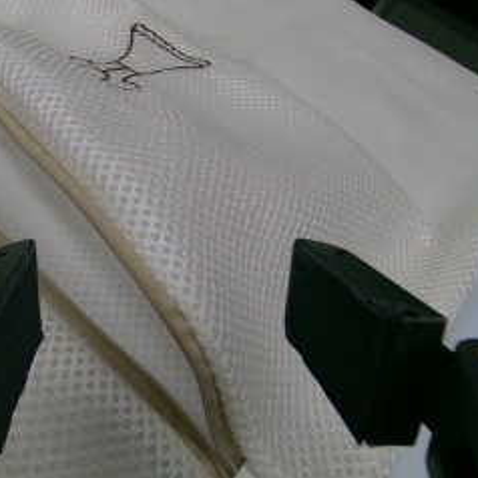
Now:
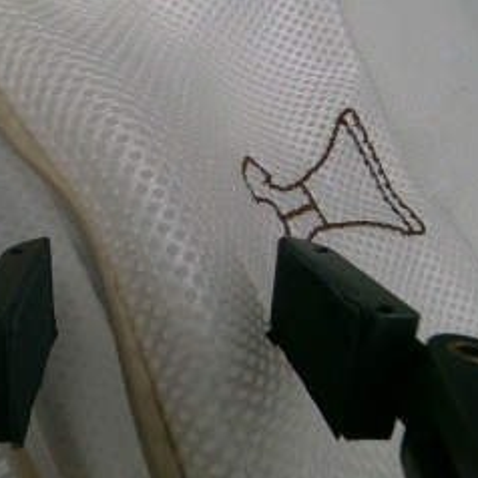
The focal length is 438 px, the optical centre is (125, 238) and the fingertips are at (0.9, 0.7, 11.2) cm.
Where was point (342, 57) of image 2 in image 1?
[123, 3]
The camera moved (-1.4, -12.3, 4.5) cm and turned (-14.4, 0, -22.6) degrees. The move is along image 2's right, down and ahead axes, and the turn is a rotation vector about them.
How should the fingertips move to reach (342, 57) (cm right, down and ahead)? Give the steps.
In image 1: (123, 3)
Lens distortion: small
Corrected for the turn = (123, 3) rotated by (14.4, 0, 22.6) degrees = (255, -139)
Shift in y = -139 - 57 = -196 px
Pixels from centre = -139 - 238 = -377 px
Depth = (focal length · move down - pixels from centre · move ahead) / shift = (438 · (-12.3) - (-377) · 4.5) / (-196) = (-5387.4 - (-1696.5)) / (-196) = -3690.9 / (-196) = 18.8 cm
Right of the camera ≈ 9.4 cm
Down from the camera ≈ -7.9 cm
From the fingertips = (right, down, depth) - fingertips = (9.4, -7.9, 18.8) - (0.9, 0.7, 11.2) = (8.5, -8.6, 7.6) cm
Between the fingers? no
